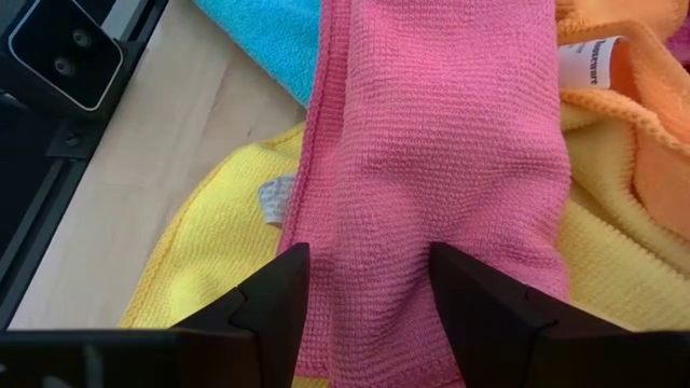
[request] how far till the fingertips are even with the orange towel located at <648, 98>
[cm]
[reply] About 1.9 centimetres.
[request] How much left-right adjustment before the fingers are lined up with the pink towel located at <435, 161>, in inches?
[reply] I'd say 0.6 inches right.
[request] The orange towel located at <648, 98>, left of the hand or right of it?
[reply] Right!
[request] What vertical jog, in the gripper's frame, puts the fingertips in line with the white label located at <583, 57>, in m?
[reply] It's 0.058 metres up in the gripper's frame.
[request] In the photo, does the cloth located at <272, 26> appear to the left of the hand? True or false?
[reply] True
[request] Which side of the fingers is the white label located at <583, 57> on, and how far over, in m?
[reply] Something like 0.073 metres right.
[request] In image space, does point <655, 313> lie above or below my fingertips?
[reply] Point <655, 313> appears below the fingertips in the picture.
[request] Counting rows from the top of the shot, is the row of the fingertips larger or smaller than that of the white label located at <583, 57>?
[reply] The row number is larger for the fingertips.
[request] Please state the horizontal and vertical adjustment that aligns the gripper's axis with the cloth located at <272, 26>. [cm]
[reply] Go 4.2 centimetres left and 7.2 centimetres up.
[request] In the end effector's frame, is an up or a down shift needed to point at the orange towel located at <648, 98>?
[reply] The gripper should go up.
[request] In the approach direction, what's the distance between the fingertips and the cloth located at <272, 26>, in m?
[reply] 0.080 metres or so.
